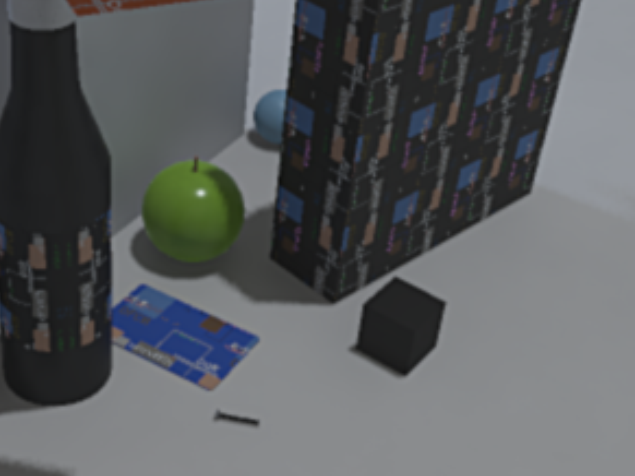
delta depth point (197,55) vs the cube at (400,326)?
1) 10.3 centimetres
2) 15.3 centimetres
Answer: 1)
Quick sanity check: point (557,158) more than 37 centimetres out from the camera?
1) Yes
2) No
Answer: 1)
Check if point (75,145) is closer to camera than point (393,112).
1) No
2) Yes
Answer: 2)
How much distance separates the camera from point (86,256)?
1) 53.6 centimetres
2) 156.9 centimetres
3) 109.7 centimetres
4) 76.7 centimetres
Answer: 1)
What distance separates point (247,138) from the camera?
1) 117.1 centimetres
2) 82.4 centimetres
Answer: 2)
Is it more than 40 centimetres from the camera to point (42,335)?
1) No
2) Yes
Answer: 2)
